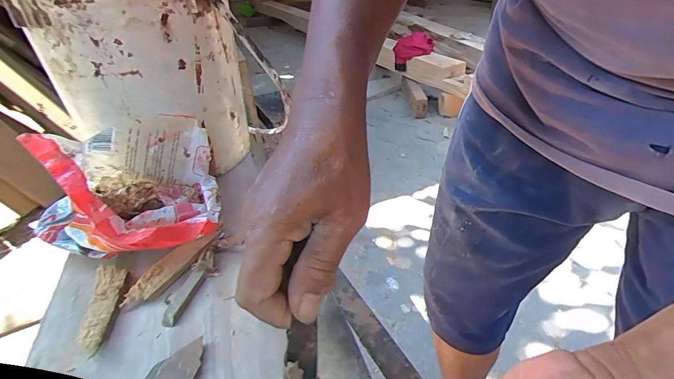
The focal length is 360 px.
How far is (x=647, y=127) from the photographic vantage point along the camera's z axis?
257 millimetres

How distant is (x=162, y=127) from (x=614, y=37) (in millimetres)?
360

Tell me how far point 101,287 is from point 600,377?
0.32 m

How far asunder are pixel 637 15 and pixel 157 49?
0.35 metres

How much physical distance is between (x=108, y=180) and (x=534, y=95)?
417 mm

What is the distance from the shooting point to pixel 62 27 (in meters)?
0.29

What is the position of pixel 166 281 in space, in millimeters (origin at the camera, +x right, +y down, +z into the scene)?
(-130, 70, 281)

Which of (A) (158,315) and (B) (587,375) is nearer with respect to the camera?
(B) (587,375)

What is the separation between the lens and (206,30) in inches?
13.39

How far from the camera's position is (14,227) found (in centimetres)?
145.0

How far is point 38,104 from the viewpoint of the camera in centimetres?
206.3

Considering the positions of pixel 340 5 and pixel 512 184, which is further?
pixel 512 184

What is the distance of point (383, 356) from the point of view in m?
0.37

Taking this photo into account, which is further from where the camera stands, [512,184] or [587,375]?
[512,184]

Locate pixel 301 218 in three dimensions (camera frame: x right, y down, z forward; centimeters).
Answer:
(-2.0, 1.7, 21.1)

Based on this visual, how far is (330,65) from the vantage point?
9.32 inches

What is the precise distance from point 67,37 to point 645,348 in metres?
0.44

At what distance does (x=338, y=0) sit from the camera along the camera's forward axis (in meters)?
0.26

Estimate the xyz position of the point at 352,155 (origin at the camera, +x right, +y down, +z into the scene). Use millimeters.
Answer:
(10, -21, 220)

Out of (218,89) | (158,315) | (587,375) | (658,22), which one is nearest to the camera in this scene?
(587,375)

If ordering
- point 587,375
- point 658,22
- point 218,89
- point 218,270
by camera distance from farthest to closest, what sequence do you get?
1. point 218,89
2. point 218,270
3. point 658,22
4. point 587,375

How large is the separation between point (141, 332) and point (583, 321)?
1080 millimetres

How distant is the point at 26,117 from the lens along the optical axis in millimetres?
2260
